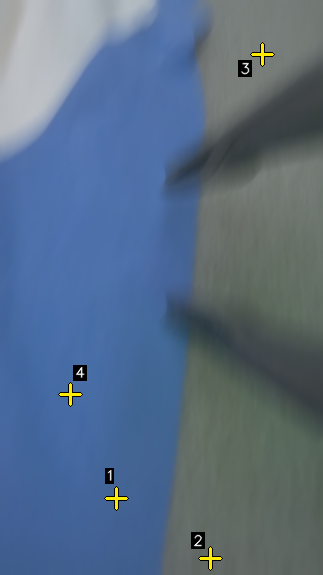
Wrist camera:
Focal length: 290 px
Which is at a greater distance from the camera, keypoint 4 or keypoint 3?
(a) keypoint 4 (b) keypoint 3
b
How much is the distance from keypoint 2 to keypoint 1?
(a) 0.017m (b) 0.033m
b
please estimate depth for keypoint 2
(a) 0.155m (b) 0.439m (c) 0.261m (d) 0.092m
d
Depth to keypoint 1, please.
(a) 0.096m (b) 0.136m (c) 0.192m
a
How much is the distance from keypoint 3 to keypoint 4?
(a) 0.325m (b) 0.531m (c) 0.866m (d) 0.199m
d
